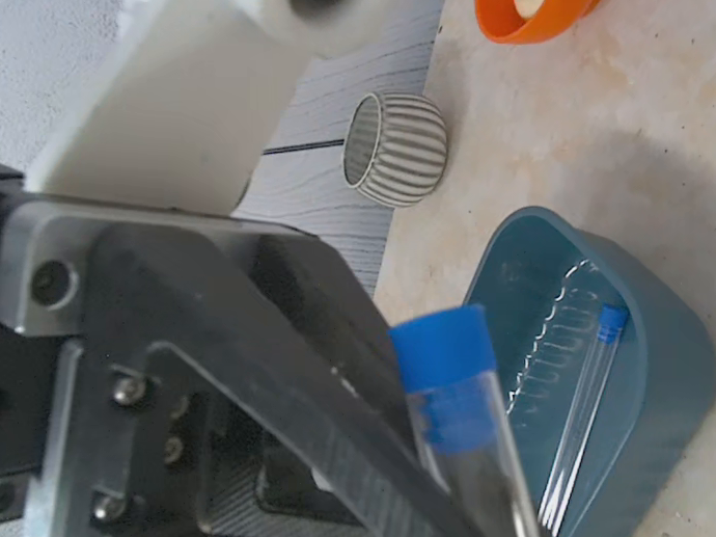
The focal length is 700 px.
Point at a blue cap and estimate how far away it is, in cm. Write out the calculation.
Position in the image: (445, 353)
Edges: (397, 360), (489, 336)
Apparent span = √((489 − 397)² + (360 − 336)²) = 95 px
Real span ≈ 1.5 cm
Depth = focal length × real span / apparent span = 700 × 1.5 / 95 = 11.1 cm
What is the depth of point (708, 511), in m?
0.359
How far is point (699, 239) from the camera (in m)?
0.380
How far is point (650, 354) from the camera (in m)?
0.326
